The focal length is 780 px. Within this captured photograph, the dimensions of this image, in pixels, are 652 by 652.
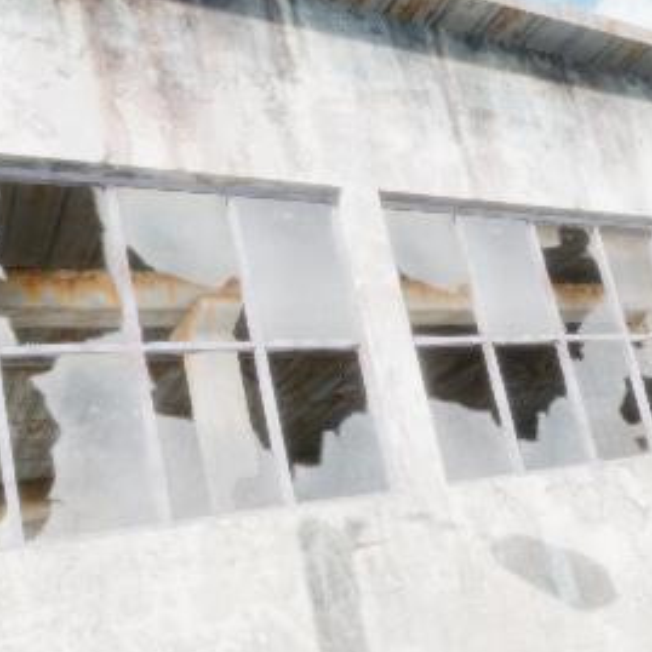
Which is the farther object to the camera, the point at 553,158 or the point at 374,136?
the point at 553,158

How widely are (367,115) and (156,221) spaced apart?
4347mm

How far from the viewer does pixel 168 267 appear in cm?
1204

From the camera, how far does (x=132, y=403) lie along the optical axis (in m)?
17.9

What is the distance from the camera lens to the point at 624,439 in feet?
95.2

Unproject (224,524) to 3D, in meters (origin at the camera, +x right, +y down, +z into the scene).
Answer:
(-0.68, 1.36, 5.12)

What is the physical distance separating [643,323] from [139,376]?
10.1m

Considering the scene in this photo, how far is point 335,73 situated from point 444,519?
400cm

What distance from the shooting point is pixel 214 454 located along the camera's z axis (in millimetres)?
8433

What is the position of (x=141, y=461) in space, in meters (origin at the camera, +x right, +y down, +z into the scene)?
(-5.25, 4.00, 22.24)

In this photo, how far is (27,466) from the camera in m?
20.8

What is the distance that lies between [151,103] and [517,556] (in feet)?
14.8

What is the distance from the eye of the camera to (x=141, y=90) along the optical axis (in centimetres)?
626

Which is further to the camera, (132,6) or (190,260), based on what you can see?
(190,260)

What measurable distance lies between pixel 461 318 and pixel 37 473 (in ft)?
49.6

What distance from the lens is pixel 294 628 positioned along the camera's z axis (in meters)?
5.02

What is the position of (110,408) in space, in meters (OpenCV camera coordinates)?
(-4.87, 1.98, 17.90)

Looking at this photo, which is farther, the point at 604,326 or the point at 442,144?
the point at 604,326

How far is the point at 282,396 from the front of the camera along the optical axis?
1982cm

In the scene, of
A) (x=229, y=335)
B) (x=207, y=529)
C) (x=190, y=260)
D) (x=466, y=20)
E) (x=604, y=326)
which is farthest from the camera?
(x=604, y=326)

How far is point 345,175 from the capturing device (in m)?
6.85

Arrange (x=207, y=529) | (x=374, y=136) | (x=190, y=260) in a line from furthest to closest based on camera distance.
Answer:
1. (x=190, y=260)
2. (x=374, y=136)
3. (x=207, y=529)

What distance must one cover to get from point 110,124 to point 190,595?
3.41 meters
